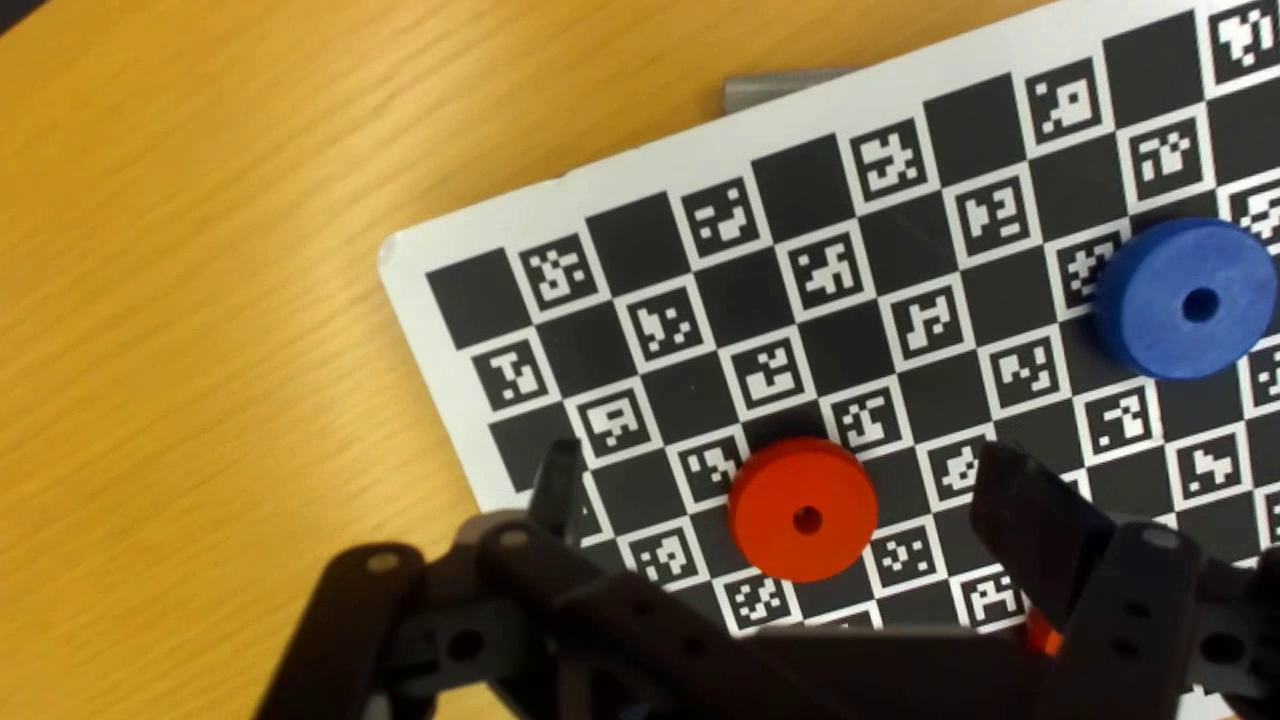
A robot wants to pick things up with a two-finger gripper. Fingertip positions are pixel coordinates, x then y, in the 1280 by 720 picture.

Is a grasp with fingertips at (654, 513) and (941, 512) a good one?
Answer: Yes

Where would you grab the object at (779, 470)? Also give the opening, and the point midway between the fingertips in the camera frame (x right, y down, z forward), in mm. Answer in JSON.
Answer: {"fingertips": [[693, 548], [906, 455]], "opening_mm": 59, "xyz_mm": [40, 35, 187]}

